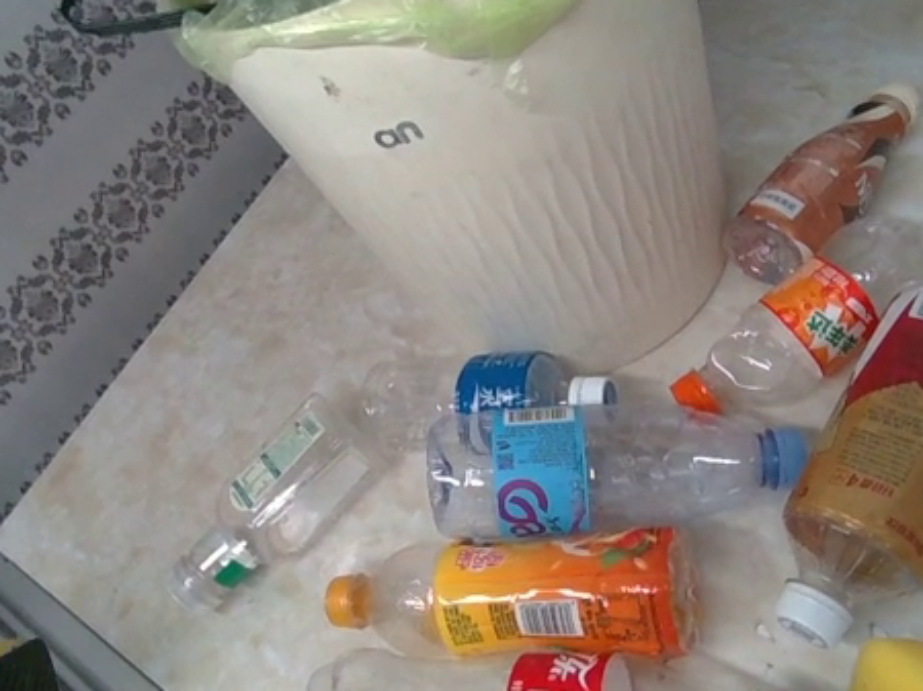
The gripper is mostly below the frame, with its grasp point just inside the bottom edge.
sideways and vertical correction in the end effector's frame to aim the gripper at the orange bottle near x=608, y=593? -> 7.6 cm to the right, 18.6 cm down.
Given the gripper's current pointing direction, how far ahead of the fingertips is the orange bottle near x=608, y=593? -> 22.9 cm.
